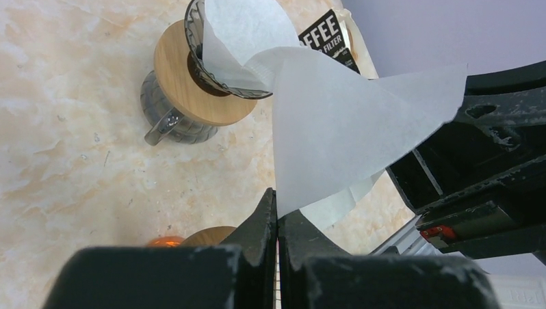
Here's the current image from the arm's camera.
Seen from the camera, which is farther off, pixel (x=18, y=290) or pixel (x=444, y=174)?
Pixel (x=18, y=290).

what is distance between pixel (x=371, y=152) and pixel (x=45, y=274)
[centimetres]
That's roughly 32.7 centimeters.

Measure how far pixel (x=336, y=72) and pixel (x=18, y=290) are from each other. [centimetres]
Somewhere around 33.2 centimeters.

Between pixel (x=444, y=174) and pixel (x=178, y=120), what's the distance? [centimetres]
Straight line: 25.0 centimeters.

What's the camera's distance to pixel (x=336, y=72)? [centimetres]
Estimated at 12.1 centimeters.

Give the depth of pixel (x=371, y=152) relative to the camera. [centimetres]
10.2 centimeters or so.

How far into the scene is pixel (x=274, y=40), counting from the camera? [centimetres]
29.7 centimeters from the camera.

